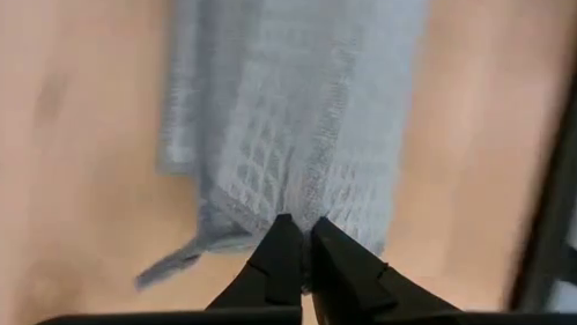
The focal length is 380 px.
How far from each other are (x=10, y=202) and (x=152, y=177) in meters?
0.055

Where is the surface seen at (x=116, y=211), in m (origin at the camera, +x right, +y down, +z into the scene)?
(-0.071, 0.020, 0.149)

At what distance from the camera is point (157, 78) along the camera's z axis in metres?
0.148

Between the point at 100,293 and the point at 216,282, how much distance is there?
0.049 meters

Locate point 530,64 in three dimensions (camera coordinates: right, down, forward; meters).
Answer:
(0.123, -0.050, 0.199)

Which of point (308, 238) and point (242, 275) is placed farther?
point (308, 238)

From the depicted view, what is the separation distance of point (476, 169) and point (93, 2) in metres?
0.189

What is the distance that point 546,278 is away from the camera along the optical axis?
0.209m

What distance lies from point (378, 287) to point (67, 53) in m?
0.140

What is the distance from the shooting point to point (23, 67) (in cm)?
13.5

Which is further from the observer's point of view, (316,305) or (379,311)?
(316,305)

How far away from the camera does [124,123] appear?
5.78 inches

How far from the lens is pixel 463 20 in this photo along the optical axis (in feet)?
0.608

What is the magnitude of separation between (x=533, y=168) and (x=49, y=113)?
0.233 m

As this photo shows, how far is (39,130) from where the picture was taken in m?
0.139

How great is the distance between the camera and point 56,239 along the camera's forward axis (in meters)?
0.145

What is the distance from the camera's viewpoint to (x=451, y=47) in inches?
7.28

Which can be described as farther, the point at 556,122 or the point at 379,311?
the point at 556,122

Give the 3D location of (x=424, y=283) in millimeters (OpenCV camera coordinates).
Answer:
(71, 64, 197)

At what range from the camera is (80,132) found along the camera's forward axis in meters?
0.143

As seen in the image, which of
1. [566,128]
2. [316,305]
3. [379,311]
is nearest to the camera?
[379,311]

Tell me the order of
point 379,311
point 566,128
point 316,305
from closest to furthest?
point 379,311 < point 316,305 < point 566,128

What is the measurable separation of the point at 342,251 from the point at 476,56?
15.3cm
